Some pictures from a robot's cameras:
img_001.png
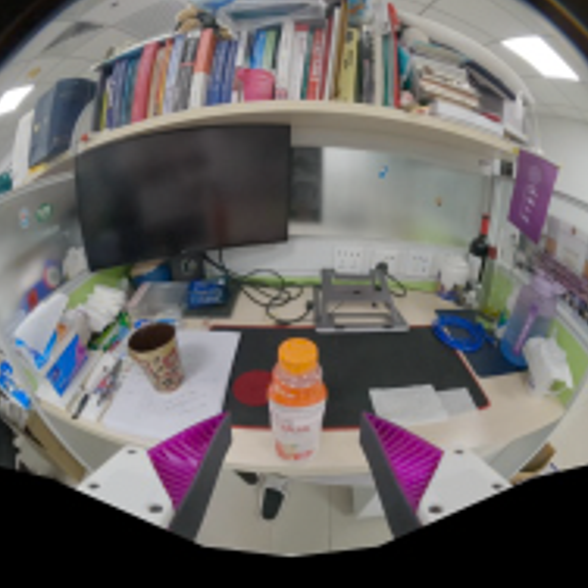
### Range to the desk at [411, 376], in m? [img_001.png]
The desk at [411, 376] sits about 0.488 m away.

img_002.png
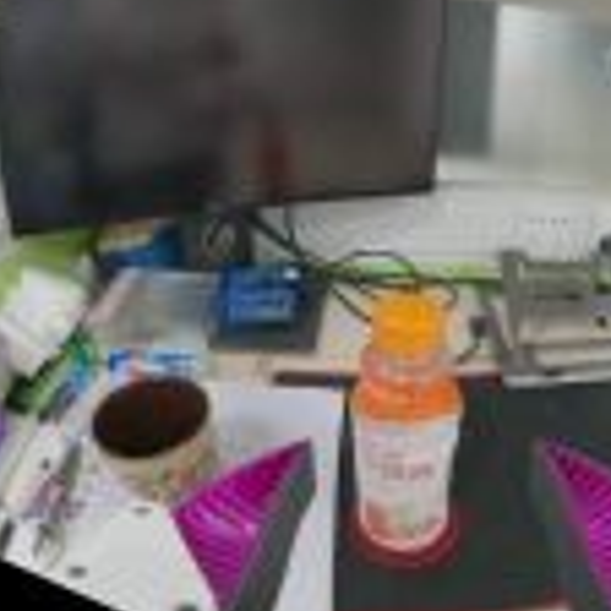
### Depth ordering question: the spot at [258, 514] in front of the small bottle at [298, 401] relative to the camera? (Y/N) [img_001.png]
N

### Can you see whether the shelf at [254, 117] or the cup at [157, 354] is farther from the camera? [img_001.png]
Farther: the shelf

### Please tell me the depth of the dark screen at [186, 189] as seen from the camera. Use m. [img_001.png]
It's 0.587 m away.

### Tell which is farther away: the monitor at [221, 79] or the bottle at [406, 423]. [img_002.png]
The monitor is farther.

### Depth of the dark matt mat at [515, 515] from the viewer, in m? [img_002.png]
Approximately 0.332 m.

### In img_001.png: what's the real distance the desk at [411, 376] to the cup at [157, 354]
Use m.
My estimate is 0.463 m.

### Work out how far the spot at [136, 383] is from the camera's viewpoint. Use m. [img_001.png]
0.447 m.

